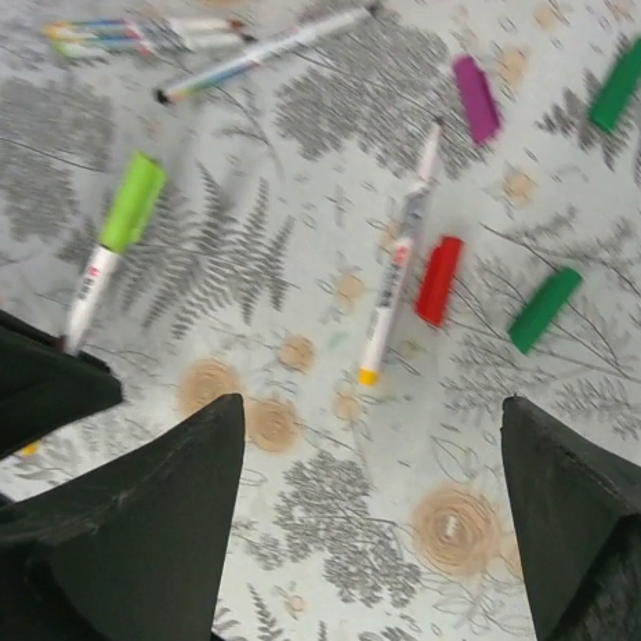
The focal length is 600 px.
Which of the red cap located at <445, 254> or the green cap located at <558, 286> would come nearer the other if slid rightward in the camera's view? the red cap
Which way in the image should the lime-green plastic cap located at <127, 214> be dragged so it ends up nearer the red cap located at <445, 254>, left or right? right
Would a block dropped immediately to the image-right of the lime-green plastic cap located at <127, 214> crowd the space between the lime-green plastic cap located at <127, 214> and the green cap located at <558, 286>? yes
